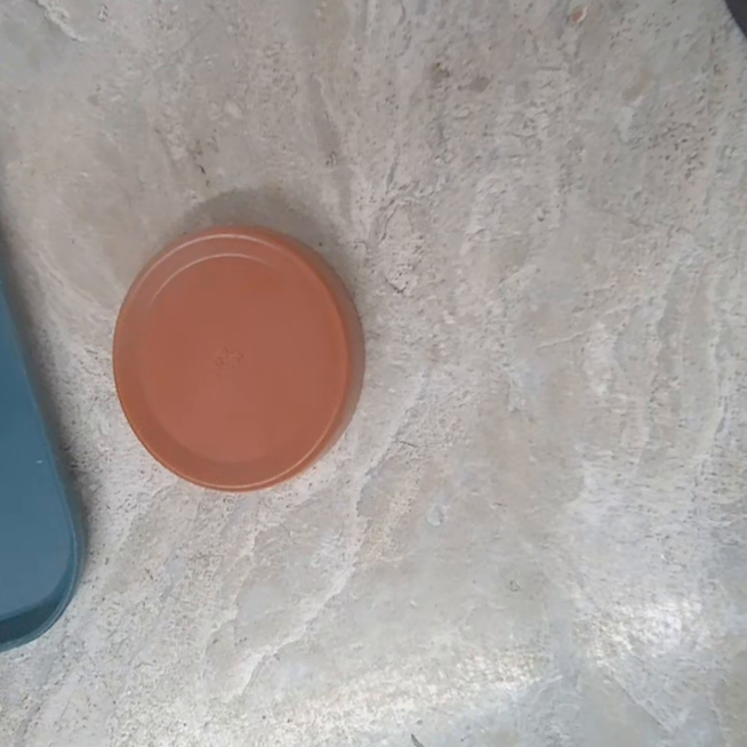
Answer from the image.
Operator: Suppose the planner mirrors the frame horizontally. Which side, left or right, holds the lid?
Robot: right
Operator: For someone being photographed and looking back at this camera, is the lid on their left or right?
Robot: right
